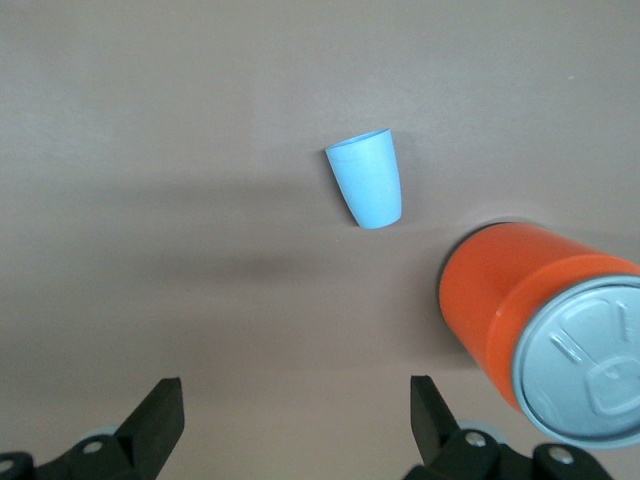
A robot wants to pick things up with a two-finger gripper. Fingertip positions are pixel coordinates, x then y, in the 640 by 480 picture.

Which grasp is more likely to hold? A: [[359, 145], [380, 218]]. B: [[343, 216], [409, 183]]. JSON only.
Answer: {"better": "B", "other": "too_narrow"}

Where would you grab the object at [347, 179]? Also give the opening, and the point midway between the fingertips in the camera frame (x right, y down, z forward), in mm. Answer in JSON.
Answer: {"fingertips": [[333, 194], [406, 171]], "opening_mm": 90, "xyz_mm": [56, -70, 461]}

